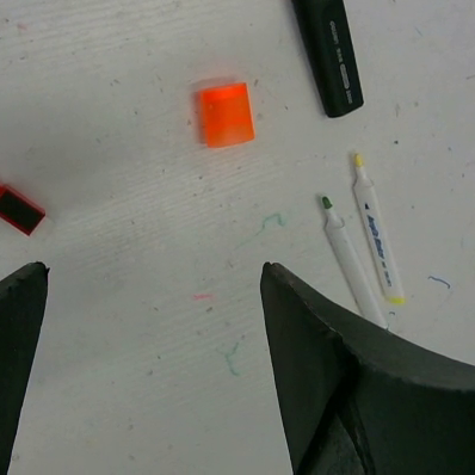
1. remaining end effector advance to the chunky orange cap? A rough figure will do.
11 cm.
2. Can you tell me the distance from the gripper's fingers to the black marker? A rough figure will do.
17 cm away.
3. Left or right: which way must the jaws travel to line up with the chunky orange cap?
Right, I think.
